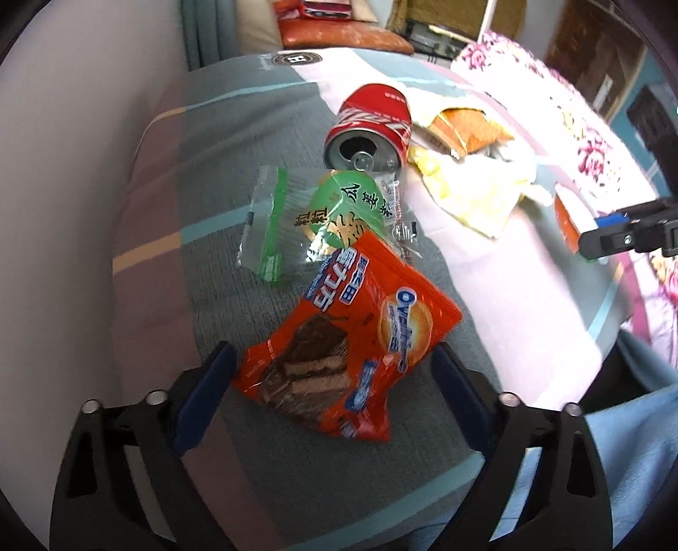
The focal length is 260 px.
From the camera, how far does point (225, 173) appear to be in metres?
0.183

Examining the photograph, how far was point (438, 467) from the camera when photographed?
10.8 cm

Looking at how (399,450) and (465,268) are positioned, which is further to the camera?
(465,268)

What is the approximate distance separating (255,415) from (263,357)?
0.038m

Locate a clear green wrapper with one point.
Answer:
(322, 216)

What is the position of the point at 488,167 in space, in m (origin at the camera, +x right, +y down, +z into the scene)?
(0.146, -0.101, 0.195)

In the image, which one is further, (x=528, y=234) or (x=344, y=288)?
(x=528, y=234)

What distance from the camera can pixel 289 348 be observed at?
10.3cm

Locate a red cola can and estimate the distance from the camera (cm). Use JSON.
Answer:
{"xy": [369, 132], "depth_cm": 14.2}

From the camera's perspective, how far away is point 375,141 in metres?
0.147

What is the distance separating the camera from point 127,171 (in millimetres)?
179

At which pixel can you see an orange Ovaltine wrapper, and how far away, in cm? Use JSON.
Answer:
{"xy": [352, 339], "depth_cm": 10.1}

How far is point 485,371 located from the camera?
135mm

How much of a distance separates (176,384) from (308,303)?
0.199 ft

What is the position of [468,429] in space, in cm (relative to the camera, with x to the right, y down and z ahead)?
(4.7, 5.3, 6.9)

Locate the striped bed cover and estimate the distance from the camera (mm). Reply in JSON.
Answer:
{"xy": [263, 127], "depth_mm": 212}

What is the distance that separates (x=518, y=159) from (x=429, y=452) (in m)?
0.305

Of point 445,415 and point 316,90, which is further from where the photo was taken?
point 316,90

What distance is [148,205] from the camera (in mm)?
163

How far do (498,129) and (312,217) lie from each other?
9.68 inches

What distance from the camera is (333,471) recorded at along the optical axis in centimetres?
10.5

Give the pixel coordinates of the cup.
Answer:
[566, 216]
